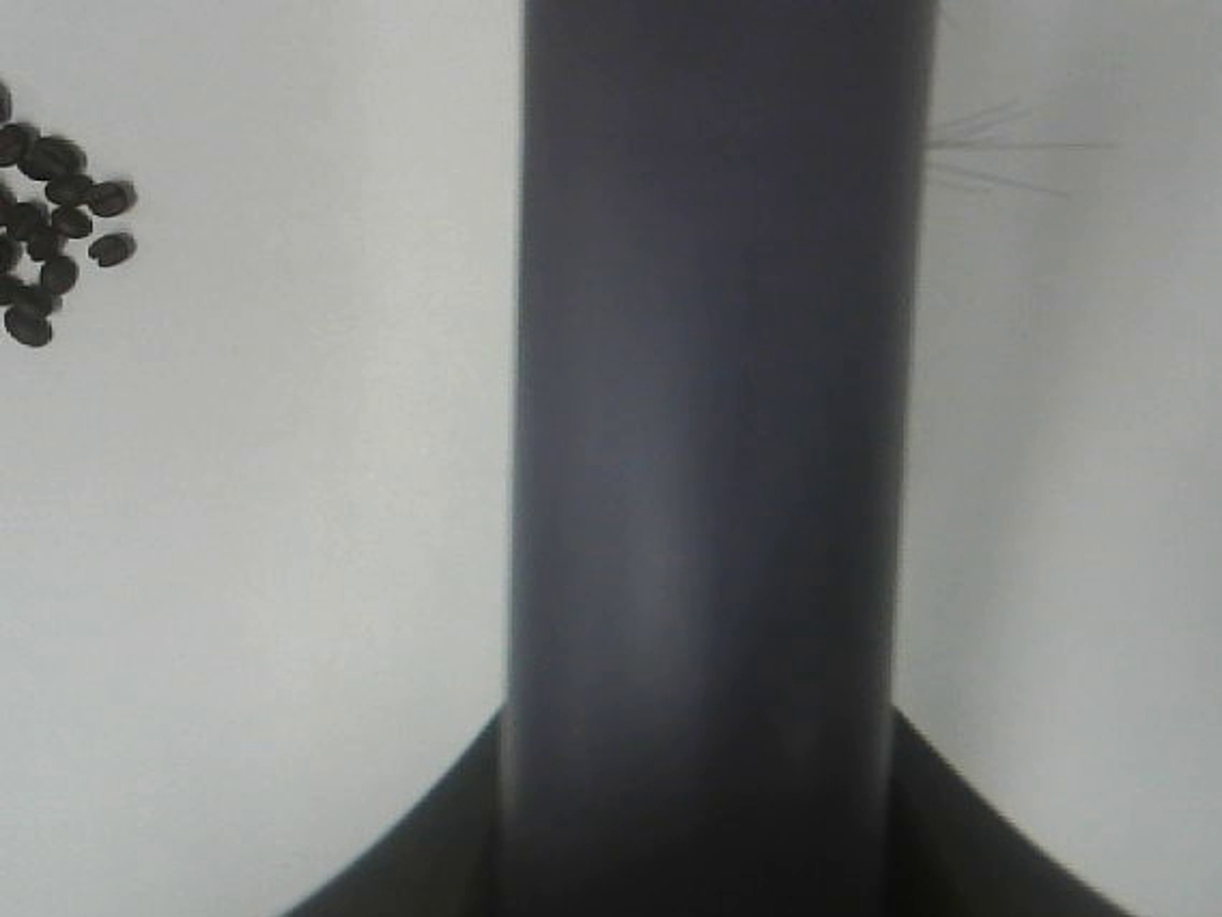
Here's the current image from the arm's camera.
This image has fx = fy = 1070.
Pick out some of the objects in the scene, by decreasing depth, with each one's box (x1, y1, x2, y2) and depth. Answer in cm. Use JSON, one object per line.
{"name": "dark brown coffee bean", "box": [4, 308, 52, 349], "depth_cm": 26.5}
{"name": "dark brown coffee bean", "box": [11, 284, 60, 316], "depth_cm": 26.3}
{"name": "dark brown coffee bean", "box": [39, 256, 80, 295], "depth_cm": 26.2}
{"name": "dark brown coffee bean", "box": [88, 235, 136, 267], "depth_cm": 26.0}
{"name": "dark brown coffee bean", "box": [28, 224, 65, 263], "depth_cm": 26.0}
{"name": "dark brown coffee bean", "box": [52, 207, 93, 239], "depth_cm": 25.8}
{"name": "dark brown coffee bean", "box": [4, 202, 47, 241], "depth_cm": 25.8}
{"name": "dark brown coffee bean", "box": [86, 181, 136, 217], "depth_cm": 25.7}
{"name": "dark brown coffee bean", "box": [45, 172, 93, 207], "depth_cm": 25.6}
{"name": "dark brown coffee bean", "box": [19, 136, 86, 181], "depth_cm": 25.5}
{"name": "dark brown coffee bean", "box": [0, 123, 37, 168], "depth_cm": 25.3}

